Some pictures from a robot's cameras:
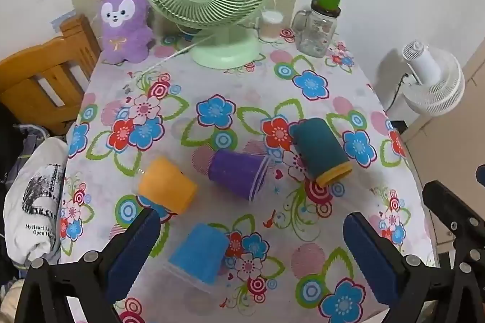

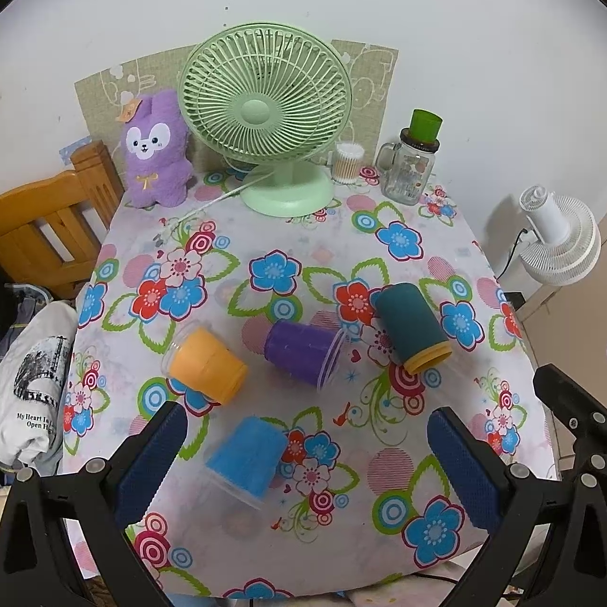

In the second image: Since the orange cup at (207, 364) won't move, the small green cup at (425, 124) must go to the left in the image to meet it.
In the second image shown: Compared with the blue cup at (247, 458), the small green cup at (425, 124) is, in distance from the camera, farther.
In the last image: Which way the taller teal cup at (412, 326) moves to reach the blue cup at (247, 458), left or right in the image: left.
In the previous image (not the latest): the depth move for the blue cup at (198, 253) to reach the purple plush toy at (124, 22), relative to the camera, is farther
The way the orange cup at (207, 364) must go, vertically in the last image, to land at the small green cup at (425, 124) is up.
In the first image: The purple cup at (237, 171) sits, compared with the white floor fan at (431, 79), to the left in the photo.
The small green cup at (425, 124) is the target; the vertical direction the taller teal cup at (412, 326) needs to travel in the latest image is up.
